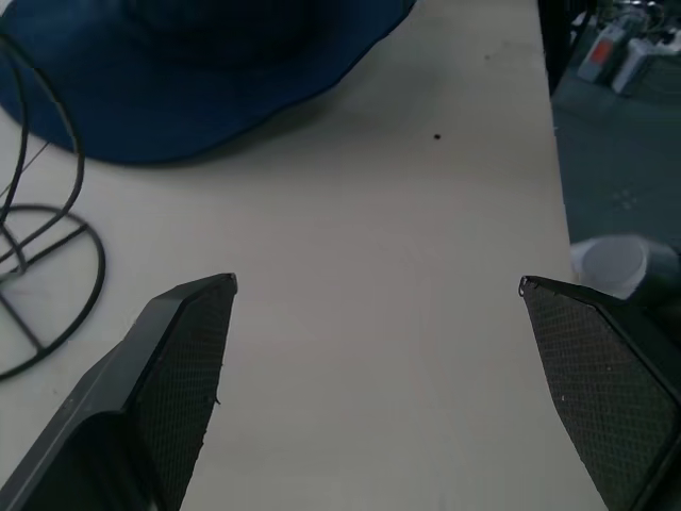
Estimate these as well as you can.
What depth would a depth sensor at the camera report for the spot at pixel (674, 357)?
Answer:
~2.5 inches
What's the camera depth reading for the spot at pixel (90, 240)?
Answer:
~10.7 inches
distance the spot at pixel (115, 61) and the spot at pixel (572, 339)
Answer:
~15.9 inches
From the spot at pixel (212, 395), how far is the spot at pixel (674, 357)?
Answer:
~3.2 inches
